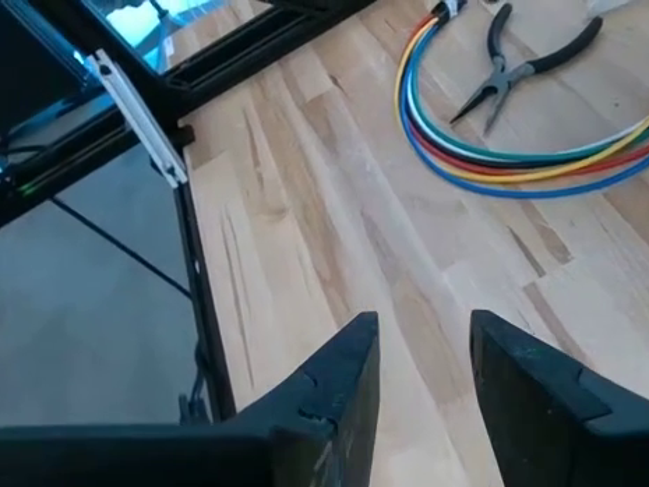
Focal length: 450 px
Vertical direction from the tool axis to the pliers in wrist view ... up
hand lateral shift for the pliers (cm; count right as positive) ... 9.4
the pliers depth along approach from fingertips (cm) ... 33.2
